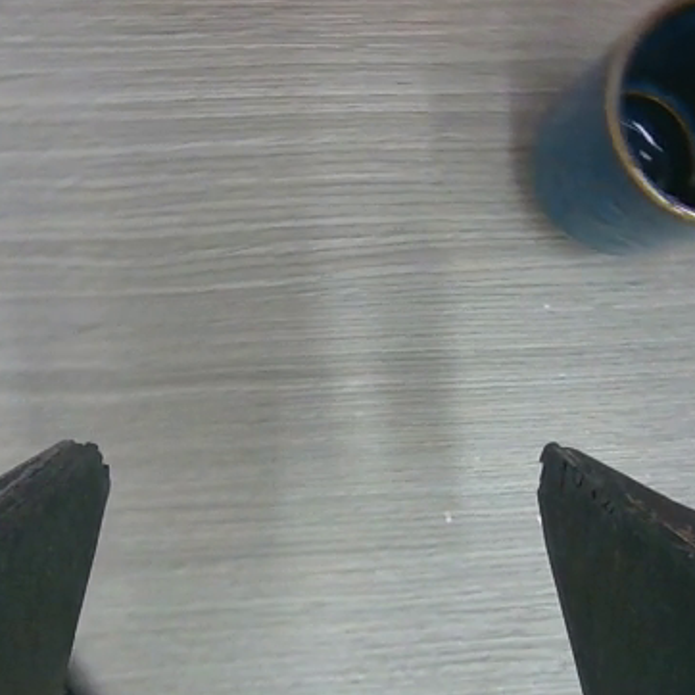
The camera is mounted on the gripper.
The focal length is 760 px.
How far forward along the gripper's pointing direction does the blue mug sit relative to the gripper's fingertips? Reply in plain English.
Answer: 14.3 centimeters in the pointing direction.
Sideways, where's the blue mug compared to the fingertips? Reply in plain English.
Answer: That's 12.5 centimeters right.
